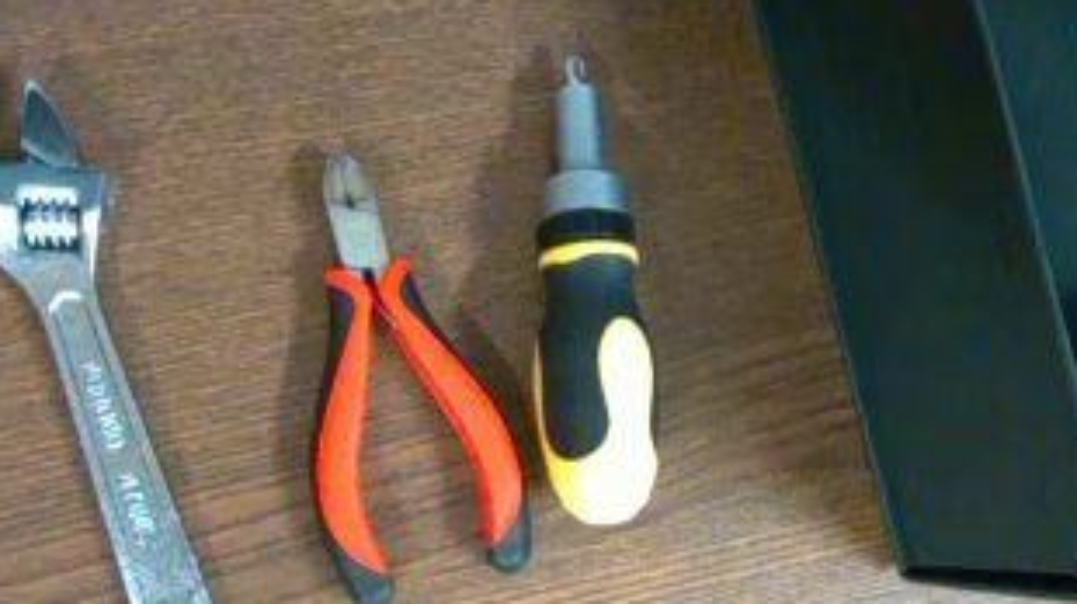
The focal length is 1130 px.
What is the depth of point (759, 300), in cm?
30.7
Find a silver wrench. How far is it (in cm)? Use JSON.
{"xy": [22, 206], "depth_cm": 26.2}
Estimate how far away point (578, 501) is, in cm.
27.1
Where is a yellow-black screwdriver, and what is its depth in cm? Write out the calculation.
Position in the image: (595, 345)
Edges: (595, 91), (595, 522)
Size in the image = 522 - 91 = 431 px
Real size ~ 11.0 cm
Depth = focal length * real size / size in the image = 1130 * 11.0 / 431 = 28.8 cm
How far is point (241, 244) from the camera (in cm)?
28.3
